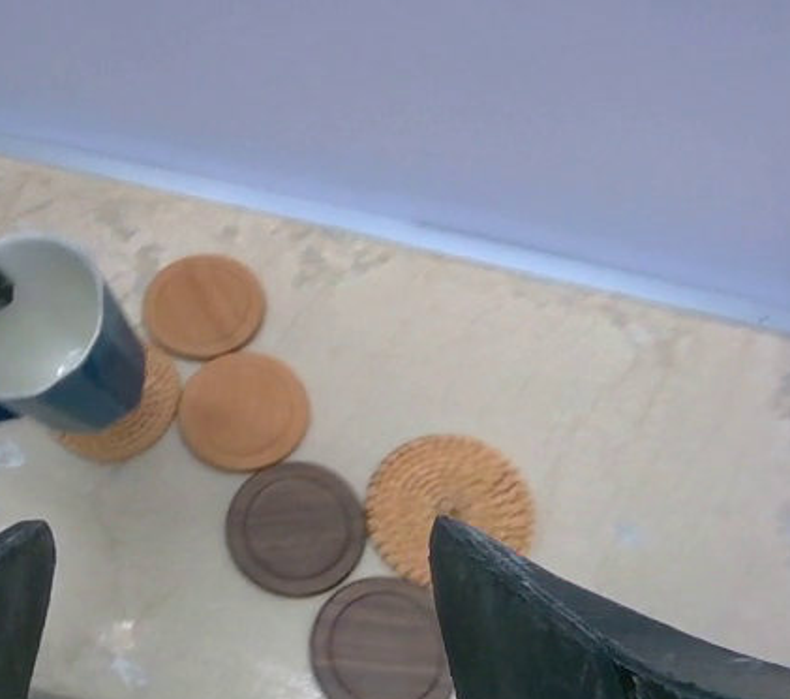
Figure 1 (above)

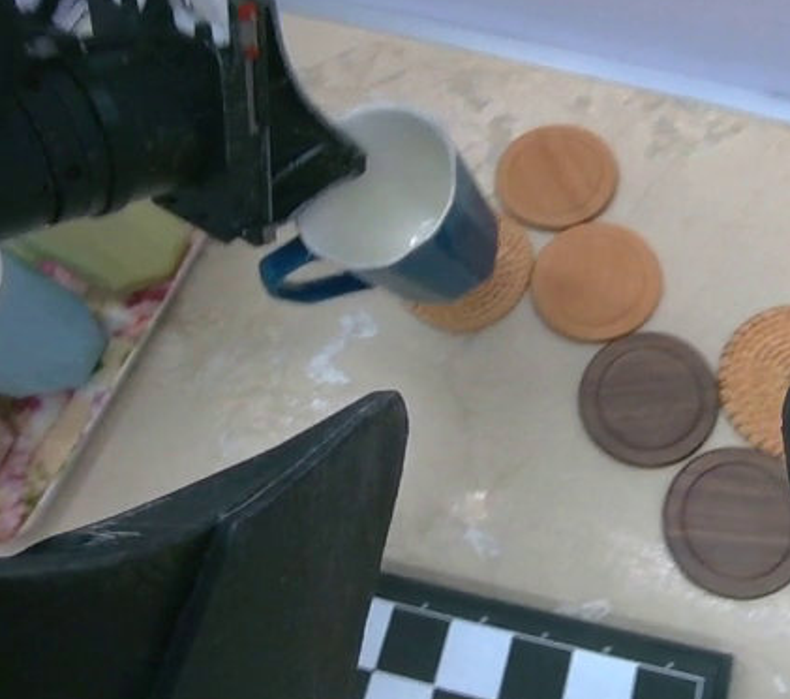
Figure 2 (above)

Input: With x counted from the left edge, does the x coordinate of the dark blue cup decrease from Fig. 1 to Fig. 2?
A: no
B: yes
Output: A
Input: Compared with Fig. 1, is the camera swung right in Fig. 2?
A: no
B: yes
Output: A
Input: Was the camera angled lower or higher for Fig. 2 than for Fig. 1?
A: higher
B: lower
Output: B
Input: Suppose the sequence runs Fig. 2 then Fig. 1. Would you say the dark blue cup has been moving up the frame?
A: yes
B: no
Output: B
